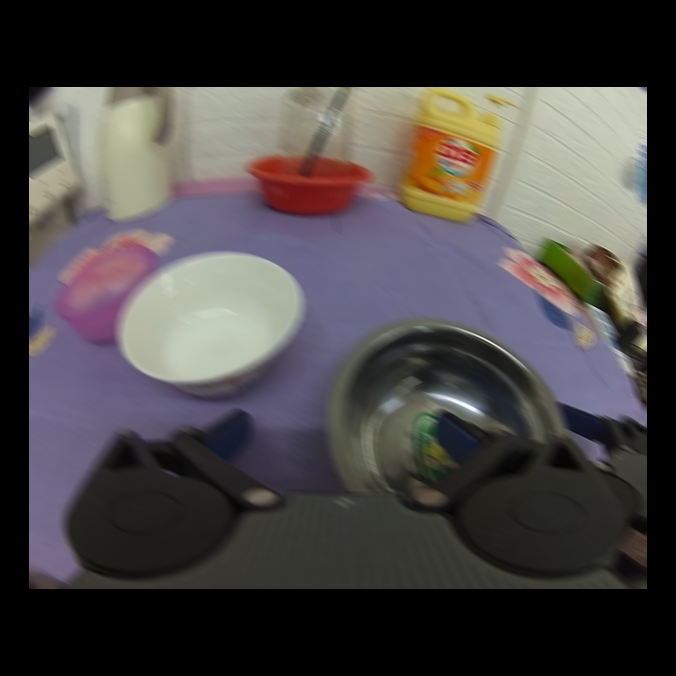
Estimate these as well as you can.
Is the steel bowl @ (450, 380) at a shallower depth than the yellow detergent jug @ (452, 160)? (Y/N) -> Y
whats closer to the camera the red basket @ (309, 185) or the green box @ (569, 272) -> the red basket
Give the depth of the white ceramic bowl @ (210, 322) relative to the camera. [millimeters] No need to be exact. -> 189mm
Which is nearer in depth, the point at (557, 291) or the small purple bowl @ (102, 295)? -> the small purple bowl @ (102, 295)
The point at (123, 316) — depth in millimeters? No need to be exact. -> 132mm
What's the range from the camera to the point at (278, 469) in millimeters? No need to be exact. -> 144mm
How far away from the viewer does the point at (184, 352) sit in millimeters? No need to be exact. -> 171mm
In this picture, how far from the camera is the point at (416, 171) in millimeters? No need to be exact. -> 402mm
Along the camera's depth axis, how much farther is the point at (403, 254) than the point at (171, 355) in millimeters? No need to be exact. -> 166mm
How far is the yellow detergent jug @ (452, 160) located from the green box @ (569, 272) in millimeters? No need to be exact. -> 455mm
